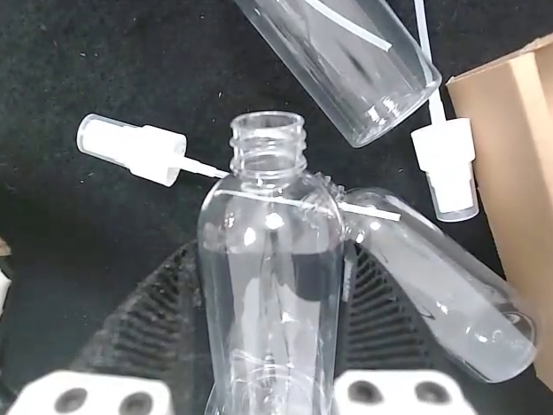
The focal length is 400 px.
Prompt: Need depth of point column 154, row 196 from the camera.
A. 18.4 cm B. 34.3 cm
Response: A

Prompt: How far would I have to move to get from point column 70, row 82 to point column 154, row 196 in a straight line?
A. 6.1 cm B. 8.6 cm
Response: A

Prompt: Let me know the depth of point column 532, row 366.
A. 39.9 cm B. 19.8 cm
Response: B

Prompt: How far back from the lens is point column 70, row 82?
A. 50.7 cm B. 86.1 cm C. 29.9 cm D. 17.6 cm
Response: D

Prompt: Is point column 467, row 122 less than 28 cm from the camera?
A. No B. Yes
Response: B

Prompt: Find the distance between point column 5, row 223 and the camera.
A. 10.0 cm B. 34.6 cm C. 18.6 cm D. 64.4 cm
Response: C

